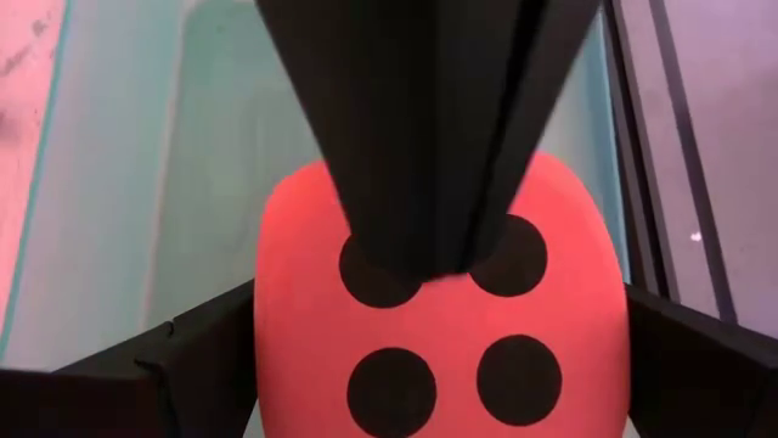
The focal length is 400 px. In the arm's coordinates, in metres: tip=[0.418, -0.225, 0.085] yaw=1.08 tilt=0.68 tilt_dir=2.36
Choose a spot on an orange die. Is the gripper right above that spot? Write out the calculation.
Orange die: pixel (438, 341)
Spot straight below the gripper: (429, 287)
Offset right in the image ≈ -0.004 m
Offset up in the image ≈ -0.014 m
Image right, in the arm's axes = (cos(yaw), sin(yaw)) = (cos(1.08), sin(1.08)) = (0.471, 0.882)
Image up, in the arm's axes = (-sin(yaw), cos(yaw)) = (-0.882, 0.471)
Move = offset right × image right + offset up × image up = -0.004 × (0.471, 0.882) + (-0.014) × (-0.882, 0.471) = (0.010, -0.010) m
Goal = tip + move = (0.418, -0.225) + (0.010, -0.010) = (0.428, -0.235) m
Distance to move = √(0.010² + (-0.010)²) = 0.014 m
Lined up (within 0.02 m)? 0.014 < 0.02, so yes
